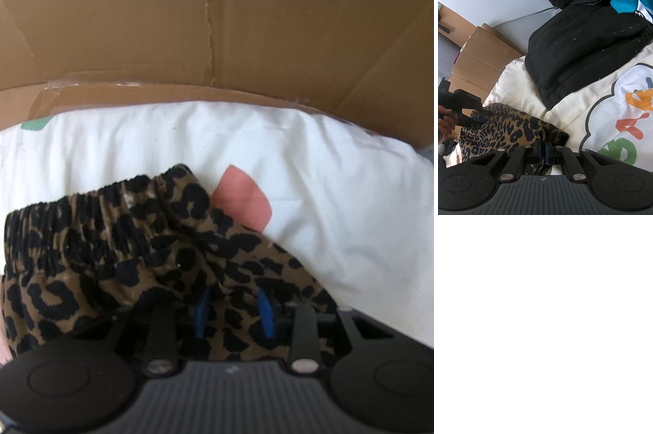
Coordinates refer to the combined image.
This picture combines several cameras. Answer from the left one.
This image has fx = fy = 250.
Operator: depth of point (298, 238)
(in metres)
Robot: 0.154 metres
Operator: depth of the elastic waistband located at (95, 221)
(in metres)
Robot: 0.137 metres
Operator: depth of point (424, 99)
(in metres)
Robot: 0.133 metres
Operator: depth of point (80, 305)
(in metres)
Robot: 0.107 metres
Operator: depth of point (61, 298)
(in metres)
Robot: 0.107 metres
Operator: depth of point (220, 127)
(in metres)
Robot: 0.170 metres
